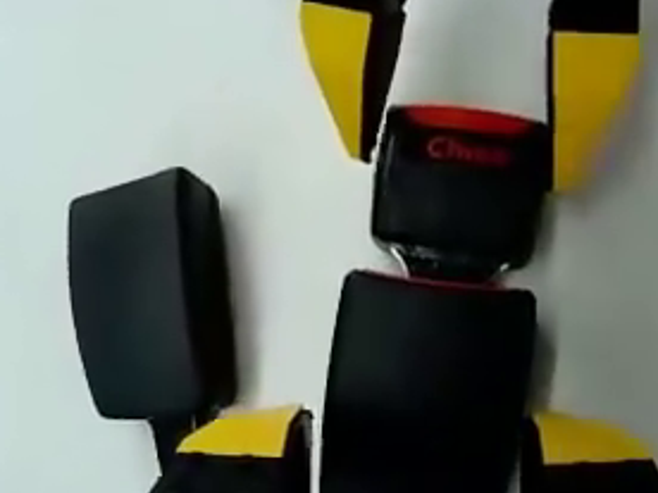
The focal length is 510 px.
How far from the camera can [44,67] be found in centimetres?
22.5

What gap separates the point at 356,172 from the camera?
0.170m

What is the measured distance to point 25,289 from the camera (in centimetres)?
18.8

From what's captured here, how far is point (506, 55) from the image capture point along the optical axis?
0.172 meters

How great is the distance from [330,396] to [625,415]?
0.090 m

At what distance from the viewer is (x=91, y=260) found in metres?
0.148

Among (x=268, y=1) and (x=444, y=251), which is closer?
(x=444, y=251)

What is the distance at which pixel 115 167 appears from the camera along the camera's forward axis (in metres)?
0.194

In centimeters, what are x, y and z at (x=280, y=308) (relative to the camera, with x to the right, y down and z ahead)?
(-1.6, 2.0, 16.2)

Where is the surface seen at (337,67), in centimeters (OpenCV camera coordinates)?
(0.2, -4.8, 13.2)

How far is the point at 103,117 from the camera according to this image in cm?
20.4

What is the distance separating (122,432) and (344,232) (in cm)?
10.7

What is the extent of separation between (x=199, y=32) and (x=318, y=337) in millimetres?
143

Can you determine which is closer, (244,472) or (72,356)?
(244,472)

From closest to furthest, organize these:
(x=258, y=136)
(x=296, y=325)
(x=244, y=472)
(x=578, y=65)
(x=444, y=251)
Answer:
(x=244, y=472) < (x=578, y=65) < (x=444, y=251) < (x=296, y=325) < (x=258, y=136)

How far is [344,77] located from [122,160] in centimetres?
10.9

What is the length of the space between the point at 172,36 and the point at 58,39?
0.081 meters

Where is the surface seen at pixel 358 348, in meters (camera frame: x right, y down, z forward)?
(0.006, 0.024, 0.116)

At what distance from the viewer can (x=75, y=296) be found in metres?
0.147

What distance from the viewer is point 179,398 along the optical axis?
0.139 meters

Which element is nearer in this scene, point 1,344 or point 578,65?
point 578,65

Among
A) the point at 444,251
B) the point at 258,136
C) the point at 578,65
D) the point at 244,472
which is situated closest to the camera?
the point at 244,472

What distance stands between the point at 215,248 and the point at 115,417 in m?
0.065
